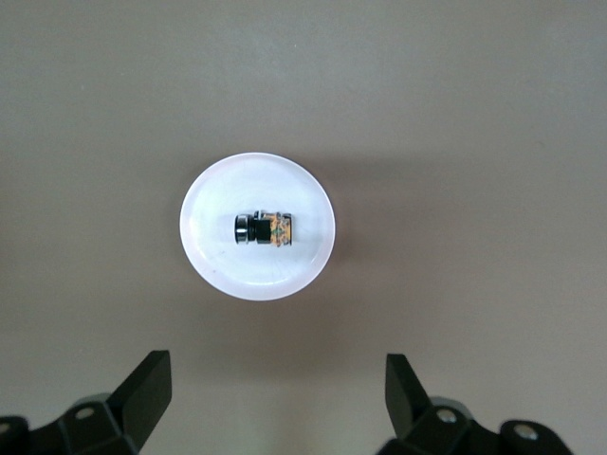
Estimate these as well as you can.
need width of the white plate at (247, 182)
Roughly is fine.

I'd say 18 centimeters.

